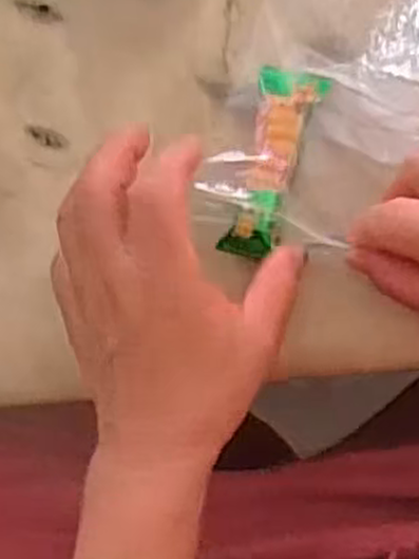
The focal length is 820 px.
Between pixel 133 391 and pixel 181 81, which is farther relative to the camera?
pixel 181 81

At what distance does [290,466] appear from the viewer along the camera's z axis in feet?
1.535

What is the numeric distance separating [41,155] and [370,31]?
0.549 ft

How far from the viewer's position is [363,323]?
0.390m

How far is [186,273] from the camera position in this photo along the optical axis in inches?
12.71

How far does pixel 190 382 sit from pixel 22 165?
0.528 ft

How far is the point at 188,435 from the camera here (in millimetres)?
324

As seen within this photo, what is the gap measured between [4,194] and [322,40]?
0.170 m

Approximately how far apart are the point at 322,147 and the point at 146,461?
0.541ft

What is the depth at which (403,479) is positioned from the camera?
44.8 cm

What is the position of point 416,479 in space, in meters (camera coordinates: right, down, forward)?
(0.116, 0.111, 0.446)

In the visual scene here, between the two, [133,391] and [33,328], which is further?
[33,328]

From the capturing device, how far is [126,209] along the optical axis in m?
0.326

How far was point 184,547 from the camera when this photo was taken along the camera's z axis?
326 mm

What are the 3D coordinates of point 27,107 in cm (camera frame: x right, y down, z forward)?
(-8.8, -8.2, 42.0)

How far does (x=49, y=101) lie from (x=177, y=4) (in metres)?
0.077

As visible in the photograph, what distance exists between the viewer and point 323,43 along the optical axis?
0.395 metres

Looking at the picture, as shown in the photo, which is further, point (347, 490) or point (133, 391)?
point (347, 490)

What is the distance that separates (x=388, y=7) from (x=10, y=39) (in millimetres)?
182

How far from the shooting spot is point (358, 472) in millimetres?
459

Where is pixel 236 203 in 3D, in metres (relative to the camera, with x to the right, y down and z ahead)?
(0.012, -0.033, 0.372)
